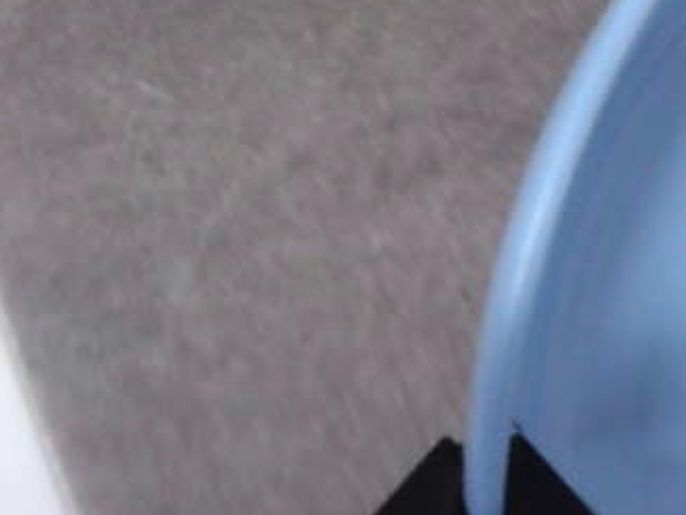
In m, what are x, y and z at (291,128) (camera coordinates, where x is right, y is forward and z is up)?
(-0.010, 0.197, 0.026)

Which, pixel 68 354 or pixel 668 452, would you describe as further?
pixel 68 354

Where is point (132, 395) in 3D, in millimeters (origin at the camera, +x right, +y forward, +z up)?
(-40, 194, -27)

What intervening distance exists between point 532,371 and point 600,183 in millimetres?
26

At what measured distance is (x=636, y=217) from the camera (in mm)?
125

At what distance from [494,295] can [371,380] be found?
0.300ft

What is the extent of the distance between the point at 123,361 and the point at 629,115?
4.51 inches

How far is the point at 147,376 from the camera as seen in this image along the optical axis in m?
0.194

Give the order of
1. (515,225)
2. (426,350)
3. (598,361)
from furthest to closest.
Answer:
(426,350) → (598,361) → (515,225)

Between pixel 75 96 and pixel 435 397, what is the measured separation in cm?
9.5

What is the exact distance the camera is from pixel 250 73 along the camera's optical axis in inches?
7.89

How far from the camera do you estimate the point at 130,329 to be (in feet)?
0.641

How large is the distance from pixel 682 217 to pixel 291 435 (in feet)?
0.306

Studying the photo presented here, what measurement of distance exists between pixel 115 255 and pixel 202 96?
3.6cm

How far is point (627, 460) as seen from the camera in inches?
4.99

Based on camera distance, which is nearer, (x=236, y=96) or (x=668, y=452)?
(x=668, y=452)

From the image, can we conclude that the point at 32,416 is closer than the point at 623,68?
No

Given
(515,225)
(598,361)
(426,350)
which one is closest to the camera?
(515,225)

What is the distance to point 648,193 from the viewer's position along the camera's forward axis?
125 millimetres

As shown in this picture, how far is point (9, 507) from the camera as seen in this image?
0.193 m

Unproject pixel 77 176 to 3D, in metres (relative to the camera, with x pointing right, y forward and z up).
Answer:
(-0.052, 0.201, 0.016)

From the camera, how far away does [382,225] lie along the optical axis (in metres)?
0.192

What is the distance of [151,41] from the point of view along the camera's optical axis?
20.4 centimetres
